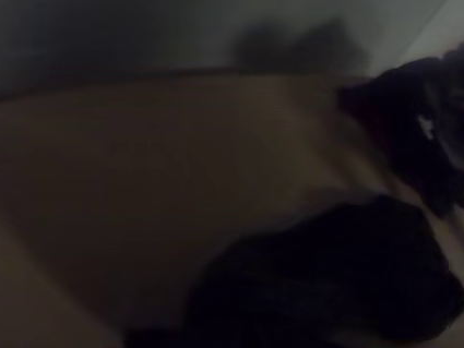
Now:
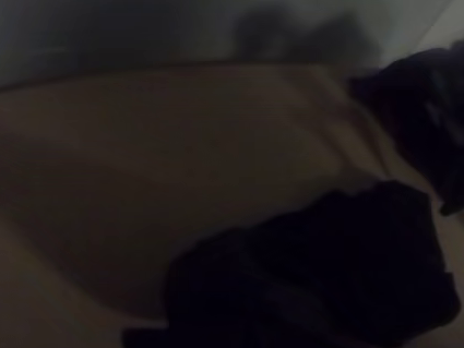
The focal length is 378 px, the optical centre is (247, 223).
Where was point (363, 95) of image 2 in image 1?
[351, 106]
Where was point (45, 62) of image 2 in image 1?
[24, 72]
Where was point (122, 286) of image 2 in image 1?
[106, 321]
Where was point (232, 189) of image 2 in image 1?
[220, 211]
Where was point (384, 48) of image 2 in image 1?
[374, 57]
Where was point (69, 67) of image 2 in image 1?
[49, 76]
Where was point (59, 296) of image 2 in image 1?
[40, 333]
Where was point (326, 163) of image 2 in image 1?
[318, 180]
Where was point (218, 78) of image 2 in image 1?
[205, 89]
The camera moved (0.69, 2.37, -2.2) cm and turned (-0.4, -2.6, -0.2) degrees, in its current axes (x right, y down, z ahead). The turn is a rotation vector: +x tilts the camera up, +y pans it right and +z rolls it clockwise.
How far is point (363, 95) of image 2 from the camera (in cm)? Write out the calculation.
Match in image 1: (351, 106)
Lens distortion: too large to triangulate
Depth by eye: about 67.4 cm
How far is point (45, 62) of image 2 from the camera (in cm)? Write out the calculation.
Match in image 1: (24, 72)
Lens distortion: too large to triangulate
Depth by eye: about 50.0 cm
